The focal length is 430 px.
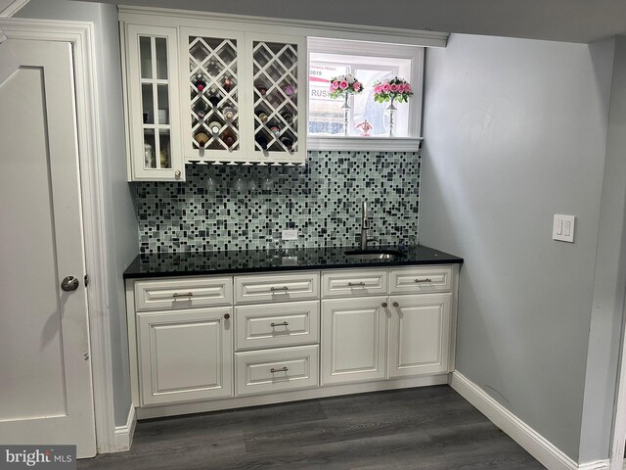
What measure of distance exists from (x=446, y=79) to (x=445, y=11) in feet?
4.98

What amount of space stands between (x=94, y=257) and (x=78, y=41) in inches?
38.5

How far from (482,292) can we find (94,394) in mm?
2209

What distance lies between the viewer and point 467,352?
108 inches

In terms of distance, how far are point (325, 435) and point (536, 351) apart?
120 cm

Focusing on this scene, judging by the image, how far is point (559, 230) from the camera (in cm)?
198

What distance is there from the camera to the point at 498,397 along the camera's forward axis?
8.05 feet

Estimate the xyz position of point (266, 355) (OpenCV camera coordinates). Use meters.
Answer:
(-0.28, 0.73, 2.58)

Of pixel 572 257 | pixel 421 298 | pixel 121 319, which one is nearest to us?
pixel 572 257

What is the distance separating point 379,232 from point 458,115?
1.02 meters

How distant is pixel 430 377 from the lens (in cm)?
292

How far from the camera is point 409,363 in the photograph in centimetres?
281

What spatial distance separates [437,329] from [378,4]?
2070mm

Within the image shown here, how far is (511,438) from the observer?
2324mm

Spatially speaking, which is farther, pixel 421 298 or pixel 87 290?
pixel 421 298

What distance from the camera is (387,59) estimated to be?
10.5 ft

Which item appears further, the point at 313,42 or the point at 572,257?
the point at 313,42

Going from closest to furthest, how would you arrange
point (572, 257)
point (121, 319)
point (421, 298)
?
point (572, 257) → point (121, 319) → point (421, 298)

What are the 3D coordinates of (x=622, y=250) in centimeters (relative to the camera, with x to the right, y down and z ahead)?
(134, 7, 185)

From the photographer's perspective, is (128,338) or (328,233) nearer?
(128,338)

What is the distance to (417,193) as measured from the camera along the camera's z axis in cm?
332

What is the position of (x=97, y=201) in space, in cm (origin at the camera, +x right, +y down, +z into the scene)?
(-102, -16, 201)

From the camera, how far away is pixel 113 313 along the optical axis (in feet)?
7.08
